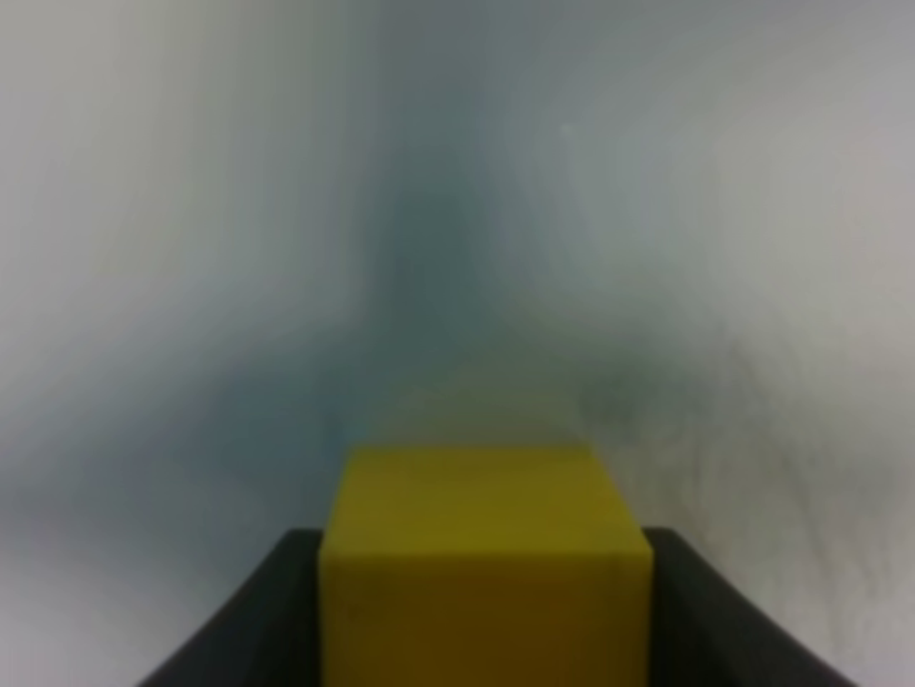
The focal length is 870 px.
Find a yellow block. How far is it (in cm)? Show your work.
Location: (481, 566)
Edges: (320, 567), (651, 567)
Apparent size = 651 - 320 = 331 px
Real size ≈ 4.3 cm
Distance = focal length × real size / apparent size = 870 × 4.3 / 331 = 11.3 cm
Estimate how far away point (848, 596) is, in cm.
16.5
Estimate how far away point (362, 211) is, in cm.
14.8
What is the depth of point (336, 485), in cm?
15.8
